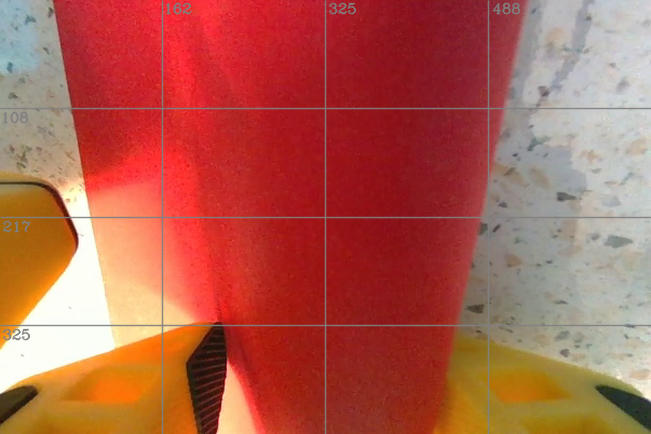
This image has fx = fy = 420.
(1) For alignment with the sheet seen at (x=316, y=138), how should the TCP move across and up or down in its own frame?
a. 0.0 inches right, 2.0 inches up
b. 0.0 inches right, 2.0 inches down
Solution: a. 0.0 inches right, 2.0 inches up
